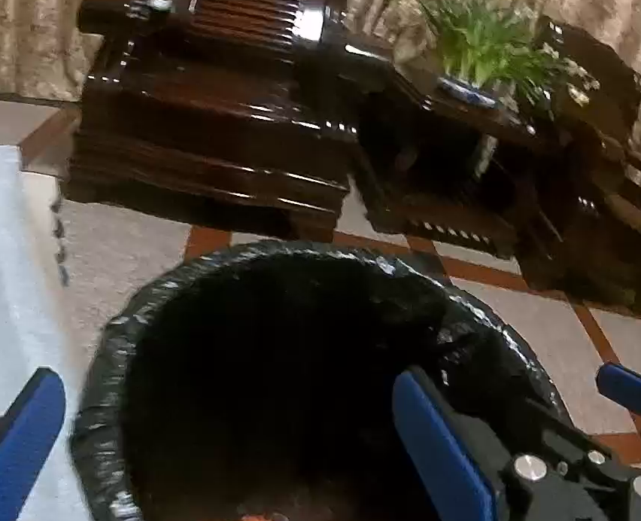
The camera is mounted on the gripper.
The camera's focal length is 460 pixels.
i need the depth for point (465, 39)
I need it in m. The camera is 1.387 metres from point (465, 39).
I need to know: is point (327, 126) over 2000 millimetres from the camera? No
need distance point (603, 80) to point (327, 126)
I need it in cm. My estimate is 160.9 centimetres.
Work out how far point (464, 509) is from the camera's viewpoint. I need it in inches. Roughly 3.1 inches from the viewpoint.
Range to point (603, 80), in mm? Looks like 1839 millimetres.
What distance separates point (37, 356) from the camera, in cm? It's 22.1 centimetres away.
